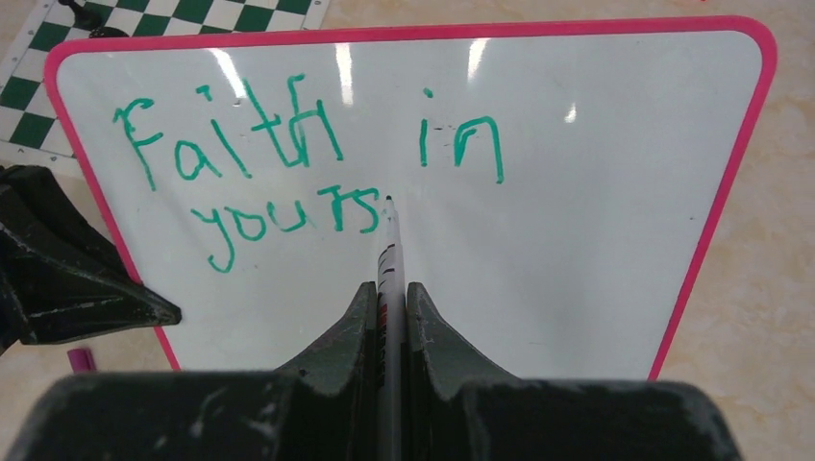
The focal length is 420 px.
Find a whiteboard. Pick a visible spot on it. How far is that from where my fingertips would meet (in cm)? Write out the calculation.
Where the fingertips would meet: at (396, 291), depth ≈ 14.9 cm
Whiteboard: at (558, 226), depth ≈ 22.8 cm
Forward = object depth − fingertip depth = 22.8 − 14.9 = 7.9 cm
Right of the fingertips ≈ 8.7 cm
Down from the fingertips ≈ -2.5 cm
Straight-line distance = √(forward² + right² + down²) = √(7.9² + 8.7² + (-2.5)²) = 12.0 cm
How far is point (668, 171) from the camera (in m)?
0.21
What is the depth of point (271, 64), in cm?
19.6
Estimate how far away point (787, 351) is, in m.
0.34
